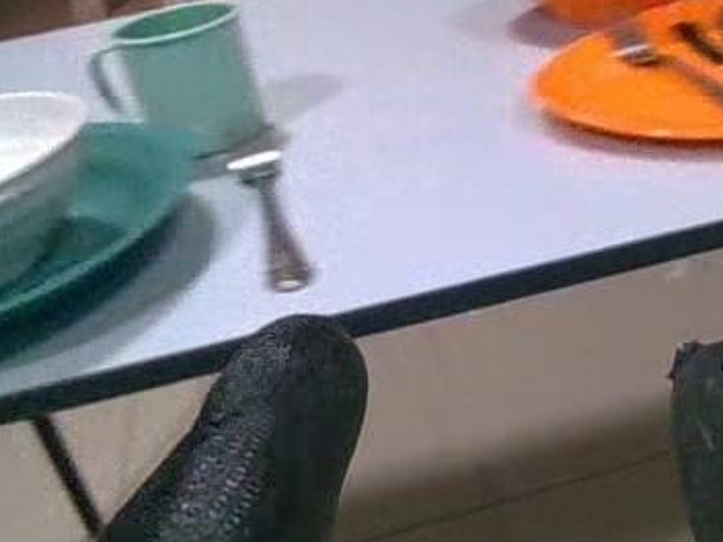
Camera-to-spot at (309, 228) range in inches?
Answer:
approx. 17.0 inches
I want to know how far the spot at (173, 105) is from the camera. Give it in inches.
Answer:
approx. 20.2 inches
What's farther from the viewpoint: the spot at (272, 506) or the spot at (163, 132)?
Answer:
the spot at (163, 132)
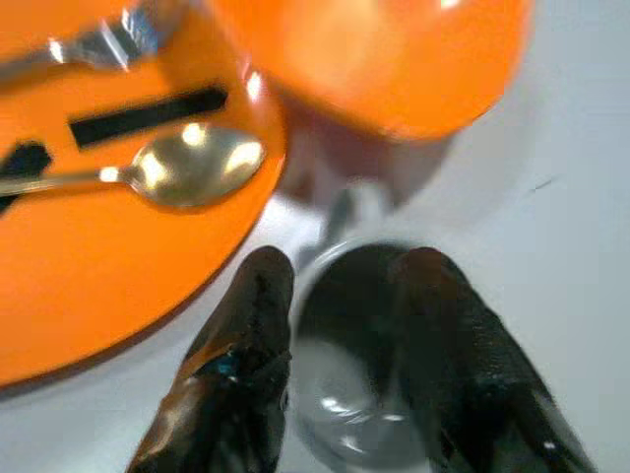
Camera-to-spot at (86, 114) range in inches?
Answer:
approx. 7.6 inches
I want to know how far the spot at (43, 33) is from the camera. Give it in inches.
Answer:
approx. 7.7 inches
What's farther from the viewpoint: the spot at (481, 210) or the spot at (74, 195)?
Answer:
the spot at (481, 210)
